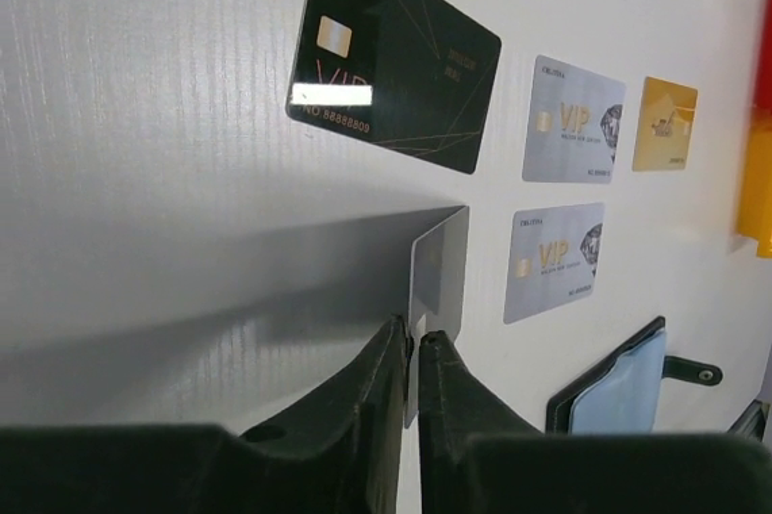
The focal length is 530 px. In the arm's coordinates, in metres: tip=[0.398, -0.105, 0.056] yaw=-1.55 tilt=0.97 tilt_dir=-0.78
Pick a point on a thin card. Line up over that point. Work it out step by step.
Thin card: pixel (668, 107)
Spot straight below the gripper: (331, 311)
Gap right in the picture ~ 0.256 m
Gap up in the picture ~ 0.073 m
Picture right, in the arm's axes = (cos(yaw), sin(yaw)) = (cos(-1.55), sin(-1.55)) = (0.021, -1.000)
Picture up, in the arm's axes = (-sin(yaw), cos(yaw)) = (1.000, 0.021)
Move = gap right * picture right + gap up * picture up = 0.256 * (0.021, -1.000) + 0.073 * (1.000, 0.021) = (0.078, -0.254) m
Goal = tip + move = (0.398, -0.105) + (0.078, -0.254) = (0.476, -0.359) m
Distance to move = sqrt(0.078**2 + (-0.254)**2) = 0.266 m
Already lined up (within 0.02 m)? 0.266 >= 0.02, so no
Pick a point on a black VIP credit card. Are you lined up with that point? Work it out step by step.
Black VIP credit card: pixel (395, 69)
Spot straight below the gripper: (331, 311)
Gap right in the picture ~ 0.028 m
Gap up in the picture ~ 0.076 m
Picture right, in the arm's axes = (cos(yaw), sin(yaw)) = (cos(-1.55), sin(-1.55)) = (0.021, -1.000)
Picture up, in the arm's axes = (-sin(yaw), cos(yaw)) = (1.000, 0.021)
Move = gap right * picture right + gap up * picture up = 0.028 * (0.021, -1.000) + 0.076 * (1.000, 0.021) = (0.077, -0.026) m
Goal = tip + move = (0.398, -0.105) + (0.077, -0.026) = (0.475, -0.131) m
Distance to move = sqrt(0.077**2 + (-0.026)**2) = 0.081 m
Lined up (within 0.02 m)? 0.081 >= 0.02, so no
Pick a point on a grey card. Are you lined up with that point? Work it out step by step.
Grey card: pixel (555, 241)
Spot straight below the gripper: (331, 311)
Gap right in the picture ~ 0.135 m
Gap up in the picture ~ 0.004 m
Picture right, in the arm's axes = (cos(yaw), sin(yaw)) = (cos(-1.55), sin(-1.55)) = (0.021, -1.000)
Picture up, in the arm's axes = (-sin(yaw), cos(yaw)) = (1.000, 0.021)
Move = gap right * picture right + gap up * picture up = 0.135 * (0.021, -1.000) + 0.004 * (1.000, 0.021) = (0.007, -0.135) m
Goal = tip + move = (0.398, -0.105) + (0.007, -0.135) = (0.405, -0.240) m
Distance to move = sqrt(0.007**2 + (-0.135)**2) = 0.135 m
Lined up (within 0.02 m)? 0.135 >= 0.02, so no
